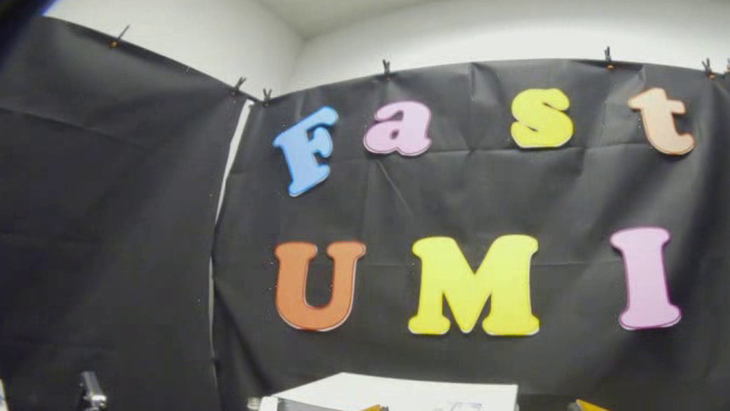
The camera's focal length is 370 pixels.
Prompt: dist the spot at column 472, row 76 to the spot at column 632, row 172, in cm? Round it.
Response: about 66 cm

Prompt: I need to know: is the spot at column 239, row 137 over 60 cm from the camera?
Response: yes

Prompt: what depth is the spot at column 624, row 309 at
Answer in cm. Round it.
Response: about 68 cm

Prompt: is the spot at column 391, row 328 behind the spot at column 255, row 136 depth-wise
Response: no

Prompt: What's the straight distance from the spot at column 255, row 136 over to the spot at column 624, row 309, in cm? Round it.
Response: about 144 cm

Prompt: Give me the depth of the spot at column 472, row 76. Answer in cm. Round it.
Response: about 117 cm

Prompt: what depth is the spot at column 346, row 120 at
Answer in cm. Round it.
Response: about 127 cm

Prompt: What's the camera's distance to the spot at column 632, row 172, in cm? Round it.
Response: about 80 cm

